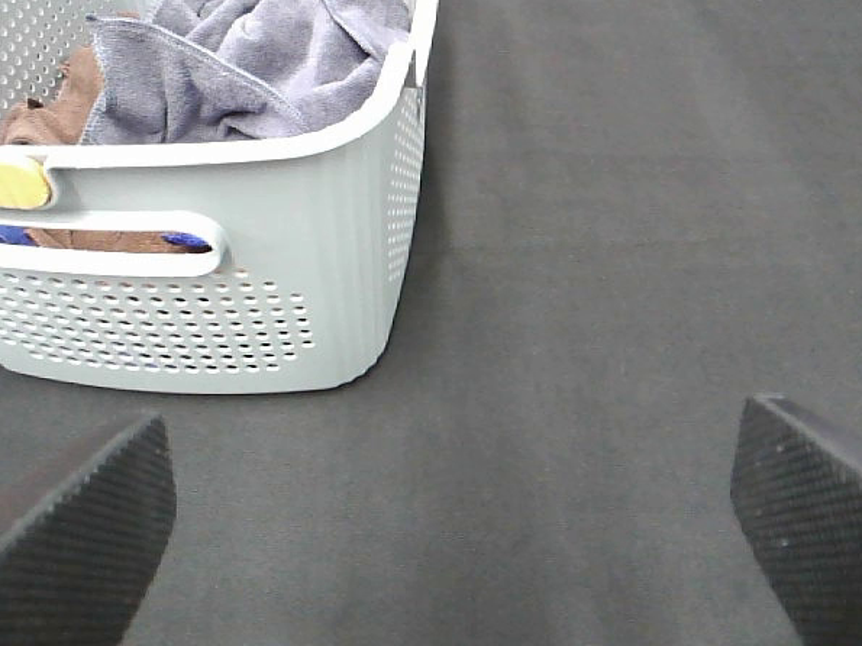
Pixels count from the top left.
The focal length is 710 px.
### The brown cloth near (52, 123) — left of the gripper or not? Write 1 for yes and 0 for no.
1

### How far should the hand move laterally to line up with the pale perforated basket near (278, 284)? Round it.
7 centimeters left

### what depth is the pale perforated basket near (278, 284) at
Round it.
32 centimeters

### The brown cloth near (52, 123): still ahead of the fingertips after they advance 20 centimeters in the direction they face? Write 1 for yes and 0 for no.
1

